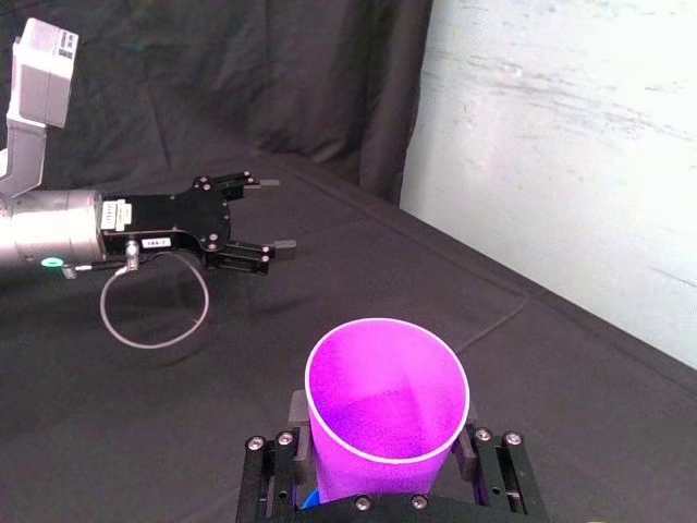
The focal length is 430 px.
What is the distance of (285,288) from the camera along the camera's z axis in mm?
487

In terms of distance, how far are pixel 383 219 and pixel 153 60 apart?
442 mm

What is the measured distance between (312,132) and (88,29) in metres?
0.381

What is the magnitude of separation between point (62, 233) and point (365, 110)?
636mm

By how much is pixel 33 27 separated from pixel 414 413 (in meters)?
0.282

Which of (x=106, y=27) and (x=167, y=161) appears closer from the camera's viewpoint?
(x=106, y=27)

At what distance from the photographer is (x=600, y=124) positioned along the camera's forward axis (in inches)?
25.80

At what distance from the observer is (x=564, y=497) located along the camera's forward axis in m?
0.296

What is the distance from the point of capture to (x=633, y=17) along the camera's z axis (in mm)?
584

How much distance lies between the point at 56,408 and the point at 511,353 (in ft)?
1.305

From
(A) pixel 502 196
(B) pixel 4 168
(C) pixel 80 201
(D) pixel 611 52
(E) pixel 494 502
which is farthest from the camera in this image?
(A) pixel 502 196

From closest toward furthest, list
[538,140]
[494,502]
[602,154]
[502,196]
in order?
[494,502], [602,154], [538,140], [502,196]

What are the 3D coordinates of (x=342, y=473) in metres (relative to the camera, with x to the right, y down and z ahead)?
(-0.004, 0.071, 0.148)

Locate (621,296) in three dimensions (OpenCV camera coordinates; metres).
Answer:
(0.444, 0.047, 0.704)

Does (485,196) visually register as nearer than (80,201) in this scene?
No

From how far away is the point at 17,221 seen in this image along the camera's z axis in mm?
301

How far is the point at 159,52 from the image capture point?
0.667 meters

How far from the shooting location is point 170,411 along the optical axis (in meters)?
0.341

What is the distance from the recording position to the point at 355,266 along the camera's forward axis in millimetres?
531

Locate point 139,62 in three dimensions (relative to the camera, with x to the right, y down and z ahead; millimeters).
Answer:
(-331, -320, 661)

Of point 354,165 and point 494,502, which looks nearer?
point 494,502

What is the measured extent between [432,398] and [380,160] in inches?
28.62

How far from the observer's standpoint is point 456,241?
1.951 ft
